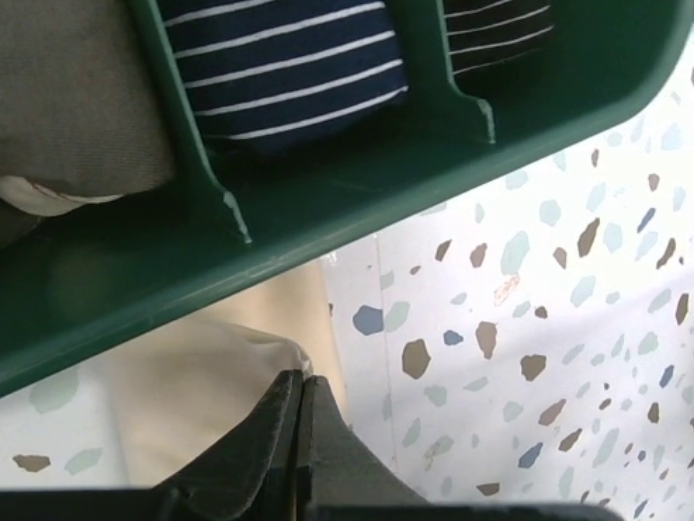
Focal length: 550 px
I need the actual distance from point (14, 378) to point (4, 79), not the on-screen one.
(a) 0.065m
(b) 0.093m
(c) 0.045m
(c)
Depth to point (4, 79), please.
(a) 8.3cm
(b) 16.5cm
(a)
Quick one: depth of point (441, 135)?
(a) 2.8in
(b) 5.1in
(b)
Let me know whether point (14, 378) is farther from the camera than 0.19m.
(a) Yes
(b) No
(b)
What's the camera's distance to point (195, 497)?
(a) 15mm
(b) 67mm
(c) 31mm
(b)
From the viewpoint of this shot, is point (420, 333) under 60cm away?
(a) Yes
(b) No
(a)
